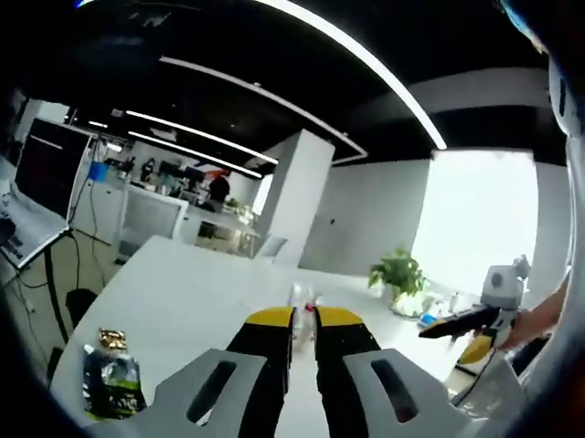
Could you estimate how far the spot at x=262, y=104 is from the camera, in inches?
Maybe 112 inches.
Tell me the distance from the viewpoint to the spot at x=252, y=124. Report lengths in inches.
141 inches.
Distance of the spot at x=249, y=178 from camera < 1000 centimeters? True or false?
true
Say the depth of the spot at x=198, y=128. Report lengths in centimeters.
That's 398 centimeters.
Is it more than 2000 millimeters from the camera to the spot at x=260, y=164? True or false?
true
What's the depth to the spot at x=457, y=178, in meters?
Roughly 1.91 meters.
